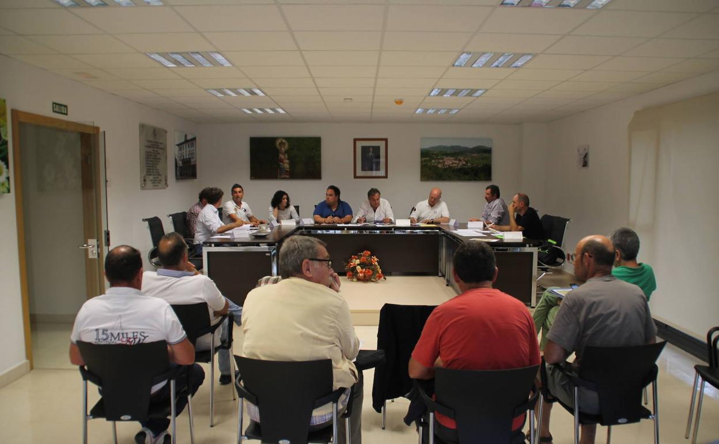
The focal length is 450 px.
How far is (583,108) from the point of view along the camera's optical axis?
7098 mm

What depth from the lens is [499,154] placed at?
9352 millimetres

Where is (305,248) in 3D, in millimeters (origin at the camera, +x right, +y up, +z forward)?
(-255, -124, 2137)

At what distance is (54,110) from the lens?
14.8ft

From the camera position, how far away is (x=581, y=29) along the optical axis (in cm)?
332

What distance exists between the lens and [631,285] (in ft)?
7.29

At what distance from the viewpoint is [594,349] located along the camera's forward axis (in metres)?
2.02

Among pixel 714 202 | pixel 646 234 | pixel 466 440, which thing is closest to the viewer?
pixel 466 440

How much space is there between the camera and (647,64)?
14.0 feet

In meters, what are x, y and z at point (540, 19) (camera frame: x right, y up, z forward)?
(1.25, 1.40, 3.11)

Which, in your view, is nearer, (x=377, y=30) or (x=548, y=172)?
(x=377, y=30)

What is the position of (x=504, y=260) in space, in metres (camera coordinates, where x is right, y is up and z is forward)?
(1.61, -0.43, 5.00)

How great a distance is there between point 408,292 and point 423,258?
99 cm

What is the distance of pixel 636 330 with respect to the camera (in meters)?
2.16

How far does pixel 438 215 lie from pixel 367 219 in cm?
114

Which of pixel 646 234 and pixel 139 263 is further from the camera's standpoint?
pixel 646 234

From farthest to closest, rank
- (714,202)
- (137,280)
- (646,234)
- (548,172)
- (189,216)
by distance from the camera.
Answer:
(548,172), (189,216), (646,234), (714,202), (137,280)

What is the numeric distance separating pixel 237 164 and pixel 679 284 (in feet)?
25.4

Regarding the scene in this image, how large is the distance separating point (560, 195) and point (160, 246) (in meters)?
7.43

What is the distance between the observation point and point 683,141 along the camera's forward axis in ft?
15.8

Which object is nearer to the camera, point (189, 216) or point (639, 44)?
point (639, 44)

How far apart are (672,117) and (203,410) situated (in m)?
5.50

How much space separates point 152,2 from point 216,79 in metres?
2.20
